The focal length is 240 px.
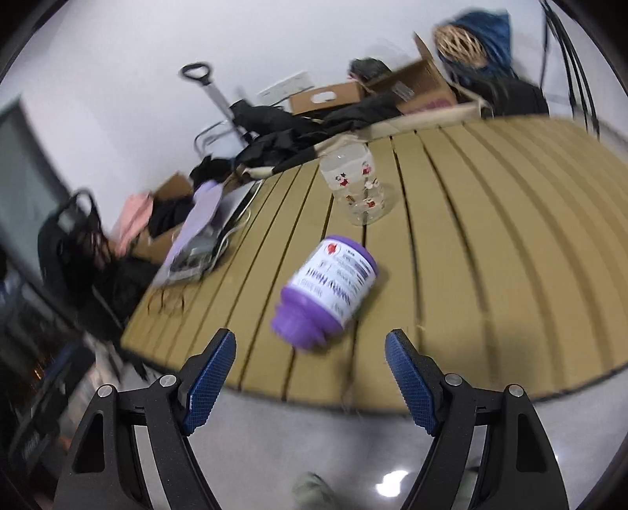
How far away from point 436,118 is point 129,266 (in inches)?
46.56

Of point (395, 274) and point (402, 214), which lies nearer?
point (395, 274)

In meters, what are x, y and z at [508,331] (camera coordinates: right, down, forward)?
(0.157, 0.052, 0.138)

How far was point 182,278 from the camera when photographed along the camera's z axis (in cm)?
42.5

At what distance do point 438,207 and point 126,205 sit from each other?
1745mm

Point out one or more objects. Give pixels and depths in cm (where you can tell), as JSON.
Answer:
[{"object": "clear glass", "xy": [357, 186]}, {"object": "bottle", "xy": [328, 288], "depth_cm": 18.6}, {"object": "slatted table", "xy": [491, 251], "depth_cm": 19.0}]

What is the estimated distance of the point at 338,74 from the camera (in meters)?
0.780

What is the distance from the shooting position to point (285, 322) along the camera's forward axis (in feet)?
0.618

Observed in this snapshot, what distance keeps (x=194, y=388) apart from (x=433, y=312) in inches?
7.41

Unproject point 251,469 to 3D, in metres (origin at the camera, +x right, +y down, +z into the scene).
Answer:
(-0.188, 0.652, 0.549)

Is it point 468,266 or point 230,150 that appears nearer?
point 468,266

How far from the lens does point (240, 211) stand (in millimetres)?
528

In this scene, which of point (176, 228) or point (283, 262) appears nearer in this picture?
point (283, 262)

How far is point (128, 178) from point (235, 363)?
6.028 ft

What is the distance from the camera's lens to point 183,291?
1.419 ft

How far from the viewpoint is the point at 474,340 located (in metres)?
0.151

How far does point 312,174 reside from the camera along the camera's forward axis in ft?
1.654

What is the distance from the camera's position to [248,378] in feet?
0.750
